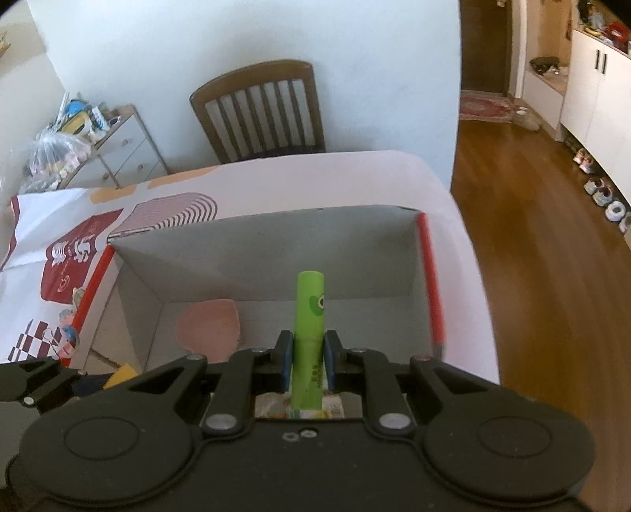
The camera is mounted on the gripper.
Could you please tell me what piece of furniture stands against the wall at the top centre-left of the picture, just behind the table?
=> It is a brown wooden chair with a slatted back.
What is the distance between the camera and the green tube at pixel <310, 335>? A rough figure will do.
=> Somewhere near 128 millimetres.
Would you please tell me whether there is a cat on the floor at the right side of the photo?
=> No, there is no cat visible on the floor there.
Is the surface at <325, 24> nearer to the camera than the surface at <238, 405>, or the other way round?
=> Going with the surface at <238, 405>.
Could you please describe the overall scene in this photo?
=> A black gripper holds a bright green cylindrical object above an open box on a cloth-covered table. Behind the table are a chair and a small cabinet with drawers against a pale wall. To the right, a wooden floor leads to a doorway, with shoes lined up by a white cabinet.
